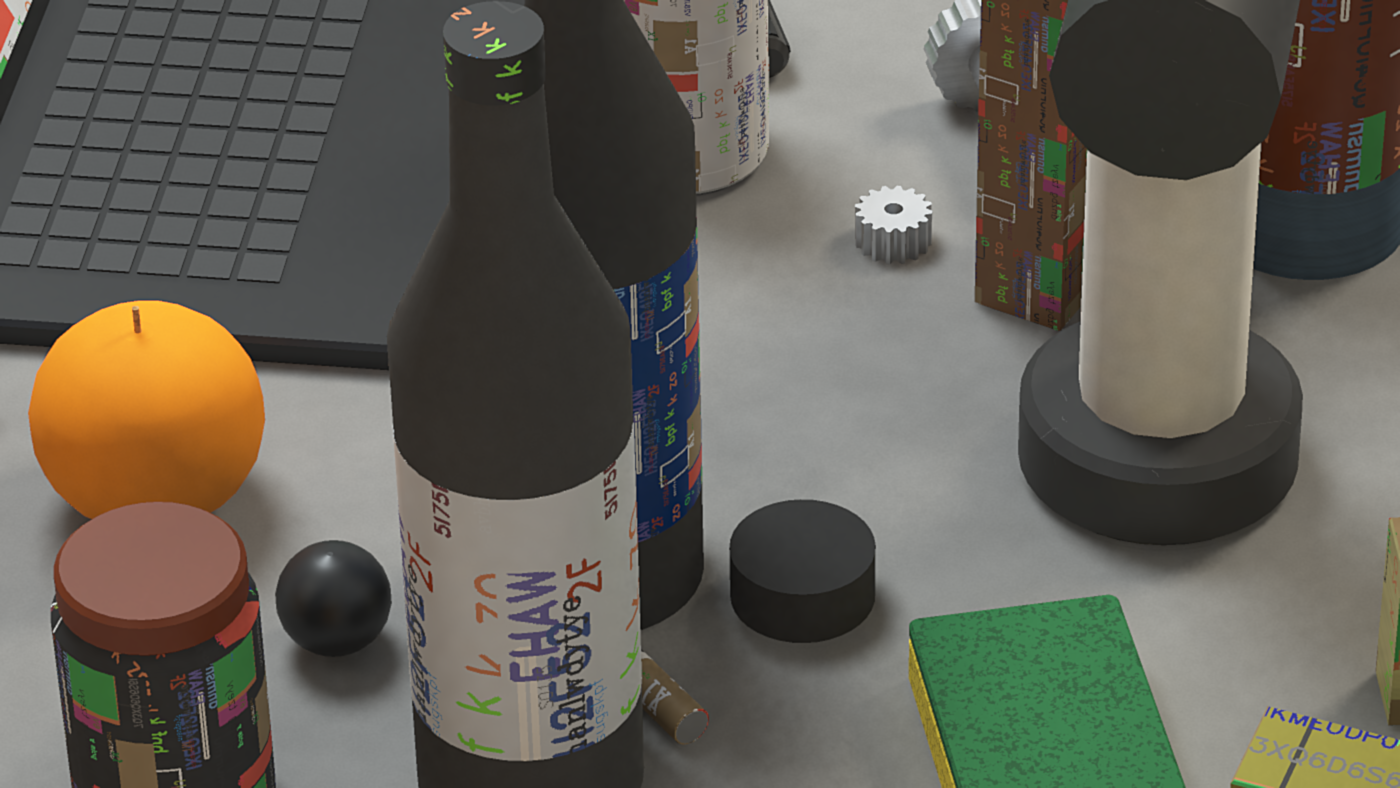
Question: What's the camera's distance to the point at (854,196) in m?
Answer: About 1.98 meters

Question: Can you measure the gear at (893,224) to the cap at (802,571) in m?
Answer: About 0.21 meters

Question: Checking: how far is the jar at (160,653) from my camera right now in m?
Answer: About 1.64 meters

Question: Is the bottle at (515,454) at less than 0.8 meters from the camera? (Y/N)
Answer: N

